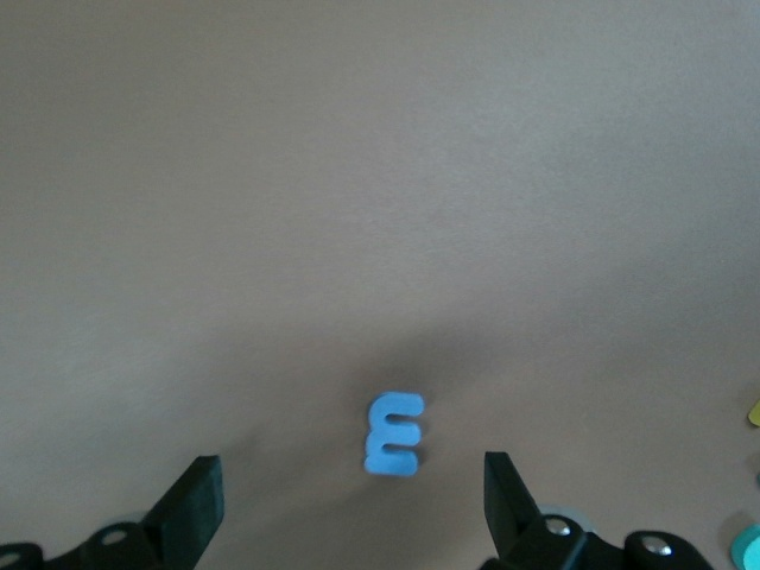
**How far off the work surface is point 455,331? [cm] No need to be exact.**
About 0 centimeters

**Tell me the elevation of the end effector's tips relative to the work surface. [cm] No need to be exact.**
About 5 centimeters

